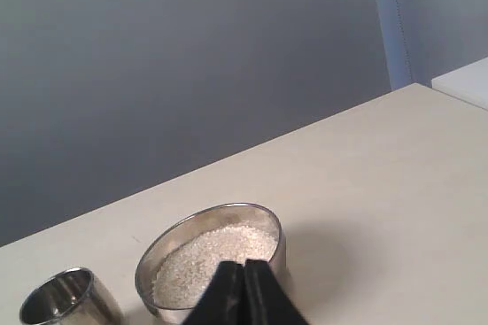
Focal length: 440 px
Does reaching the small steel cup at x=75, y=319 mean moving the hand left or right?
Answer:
left
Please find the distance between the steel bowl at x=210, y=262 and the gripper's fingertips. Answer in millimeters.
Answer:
302
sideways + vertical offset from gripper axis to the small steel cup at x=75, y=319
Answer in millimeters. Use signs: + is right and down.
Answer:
[-138, 166]
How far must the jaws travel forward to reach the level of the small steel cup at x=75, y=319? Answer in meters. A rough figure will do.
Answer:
0.20
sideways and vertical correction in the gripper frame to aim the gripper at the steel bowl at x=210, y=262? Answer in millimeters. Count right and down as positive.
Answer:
[-31, 152]
